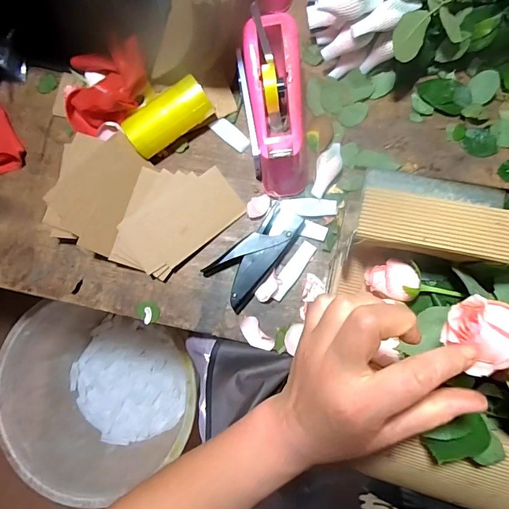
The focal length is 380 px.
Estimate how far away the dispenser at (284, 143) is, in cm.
50.0
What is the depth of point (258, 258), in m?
0.508
